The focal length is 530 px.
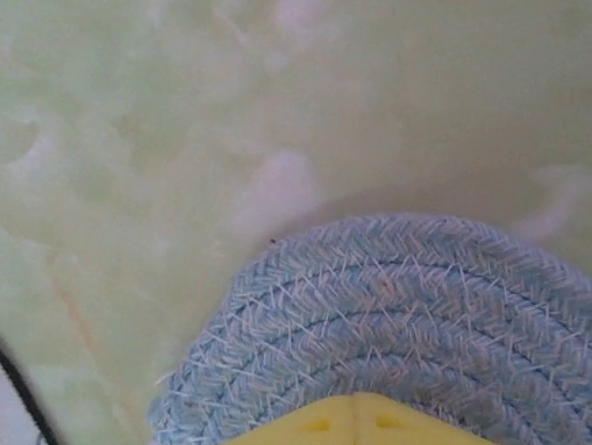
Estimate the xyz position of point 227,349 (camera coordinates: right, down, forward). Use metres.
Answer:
(-0.013, 0.024, 0.104)

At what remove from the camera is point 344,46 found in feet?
0.34

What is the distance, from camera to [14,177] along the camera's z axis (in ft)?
0.41

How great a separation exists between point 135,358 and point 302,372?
0.130 feet

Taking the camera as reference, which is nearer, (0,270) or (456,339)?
(456,339)

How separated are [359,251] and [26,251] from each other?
0.08m

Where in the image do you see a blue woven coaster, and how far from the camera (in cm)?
(449,321), 8.8 cm

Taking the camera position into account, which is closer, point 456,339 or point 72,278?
point 456,339

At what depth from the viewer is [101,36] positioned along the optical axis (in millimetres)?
119

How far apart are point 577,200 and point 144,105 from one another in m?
0.09

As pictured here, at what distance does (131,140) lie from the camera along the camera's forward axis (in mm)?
116

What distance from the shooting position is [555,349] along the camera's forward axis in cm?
8.3

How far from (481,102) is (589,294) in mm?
39

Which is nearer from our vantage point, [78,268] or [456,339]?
[456,339]

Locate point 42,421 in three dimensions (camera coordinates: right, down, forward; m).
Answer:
(-0.056, 0.044, 0.123)

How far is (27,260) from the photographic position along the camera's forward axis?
12.4 centimetres

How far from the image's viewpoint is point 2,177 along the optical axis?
12.6cm

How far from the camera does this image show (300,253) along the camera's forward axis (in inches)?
3.94
